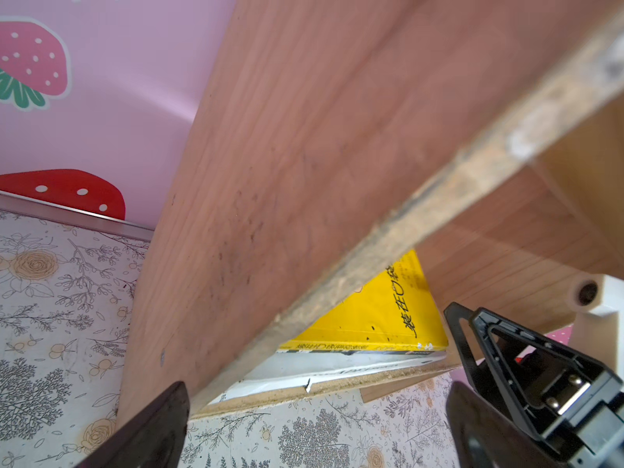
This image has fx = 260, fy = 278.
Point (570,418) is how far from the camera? Point (570,418) sits about 16.0 centimeters away.
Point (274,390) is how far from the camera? Point (274,390) sits about 18.0 centimeters away.
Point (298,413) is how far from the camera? Point (298,413) sits about 40.2 centimeters away.
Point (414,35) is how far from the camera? Point (414,35) sits about 4.8 centimeters away.
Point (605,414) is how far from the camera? Point (605,414) sits about 15.7 centimeters away.
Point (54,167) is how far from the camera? Point (54,167) sits about 35.9 centimeters away.
